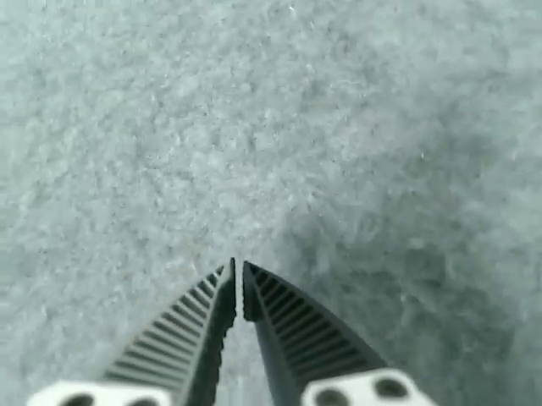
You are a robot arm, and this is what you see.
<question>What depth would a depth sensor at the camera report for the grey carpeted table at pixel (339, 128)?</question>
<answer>17.7cm</answer>
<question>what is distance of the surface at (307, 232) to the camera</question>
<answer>16.8cm</answer>
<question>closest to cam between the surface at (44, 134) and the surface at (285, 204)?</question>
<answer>the surface at (285, 204)</answer>
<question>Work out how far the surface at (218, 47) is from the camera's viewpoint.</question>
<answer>19.3cm</answer>
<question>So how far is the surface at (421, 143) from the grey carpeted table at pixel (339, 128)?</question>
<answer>3.6cm</answer>
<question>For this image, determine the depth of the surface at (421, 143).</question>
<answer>17.0cm</answer>
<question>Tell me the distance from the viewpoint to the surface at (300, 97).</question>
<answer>18.3cm</answer>
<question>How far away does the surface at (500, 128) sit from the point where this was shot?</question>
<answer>16.6cm</answer>
